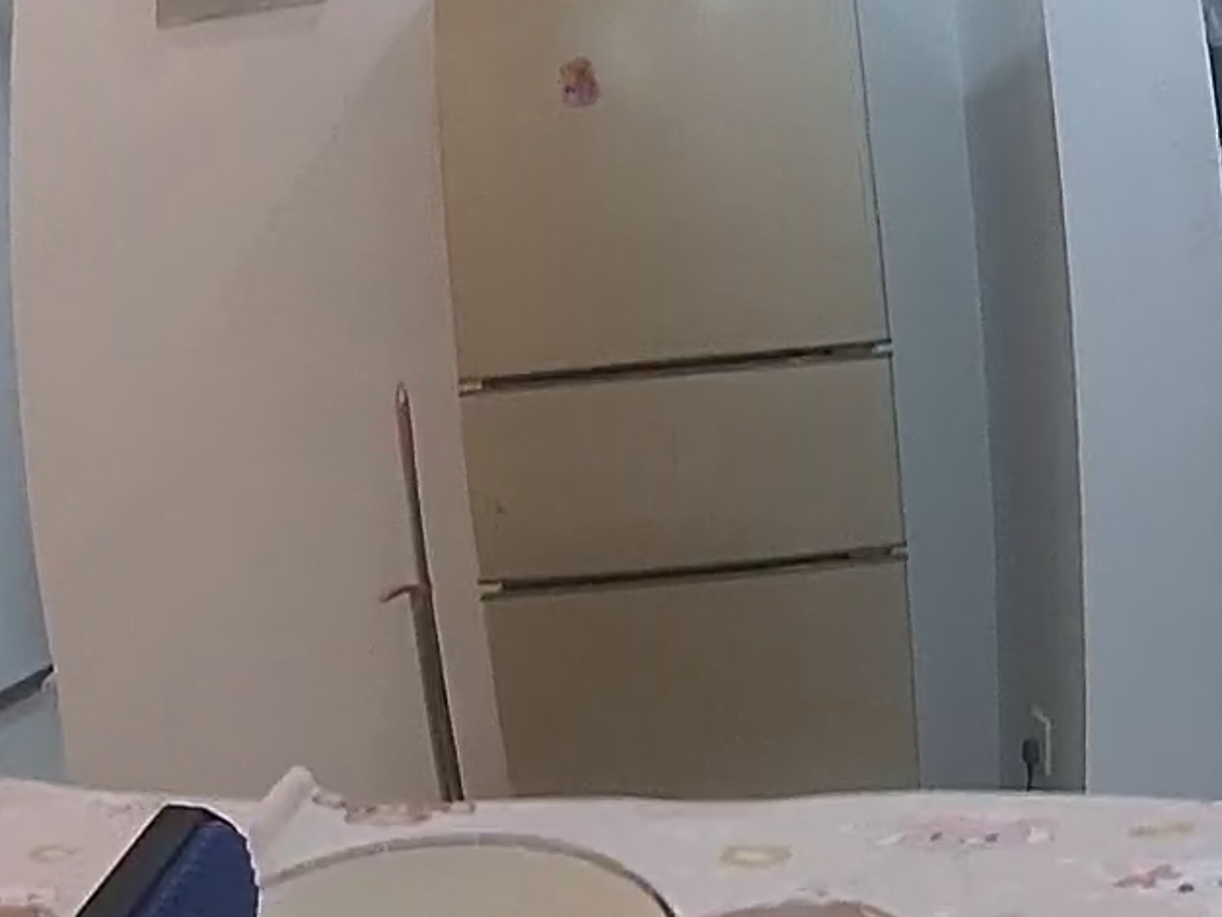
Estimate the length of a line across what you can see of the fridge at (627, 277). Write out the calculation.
True span ≈ 51.1 cm
Edges: (453, 292), (877, 257)
Span in the image = sqrt((877 - 453)^2 + (292 - 257)^2) = 425 px
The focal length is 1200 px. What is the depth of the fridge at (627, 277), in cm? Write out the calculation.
Distance from the camera = focal length * true span / span in the image = 1200 * 51.1 / 425 = 144.3 cm
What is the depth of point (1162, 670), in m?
1.550
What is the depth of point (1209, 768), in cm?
156.9
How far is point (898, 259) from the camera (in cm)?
192.1
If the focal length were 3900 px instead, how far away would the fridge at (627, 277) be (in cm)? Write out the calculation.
Distance from the camera = focal length * true span / span in the image = 3900 * 51.1 / 425 = 468.9 cm
